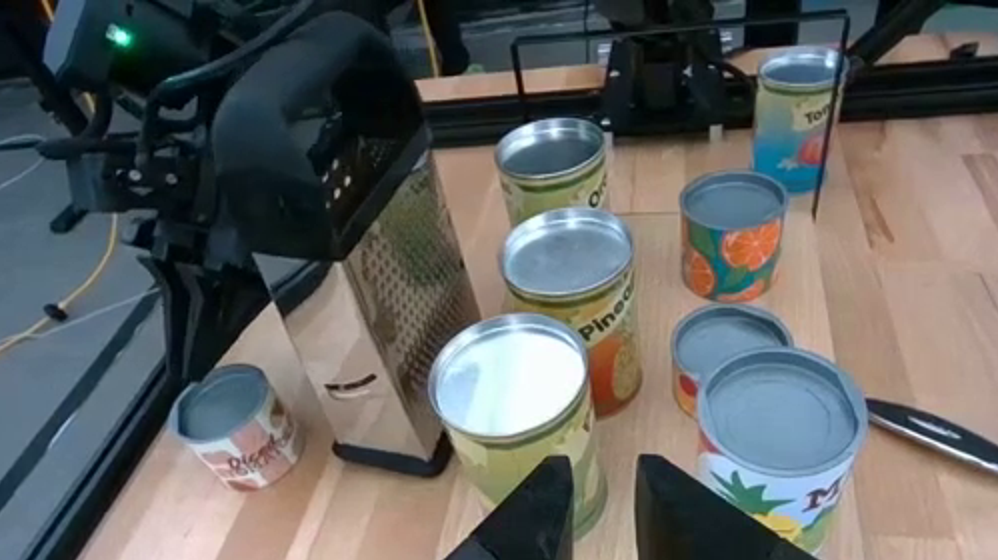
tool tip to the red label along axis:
0.271m
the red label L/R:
left
